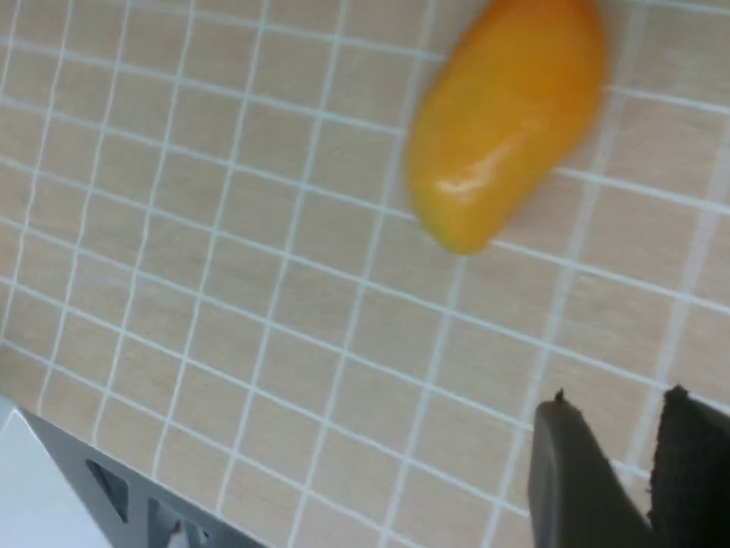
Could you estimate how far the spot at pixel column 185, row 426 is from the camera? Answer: 41.2 centimeters
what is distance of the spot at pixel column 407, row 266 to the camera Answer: 35.8 centimeters
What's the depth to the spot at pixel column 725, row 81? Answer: 30.5 centimeters
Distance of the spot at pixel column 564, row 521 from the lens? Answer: 8.1 centimeters
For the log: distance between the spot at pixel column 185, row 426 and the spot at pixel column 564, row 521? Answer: 36.1 centimeters
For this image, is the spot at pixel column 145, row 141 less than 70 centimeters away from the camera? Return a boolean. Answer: true
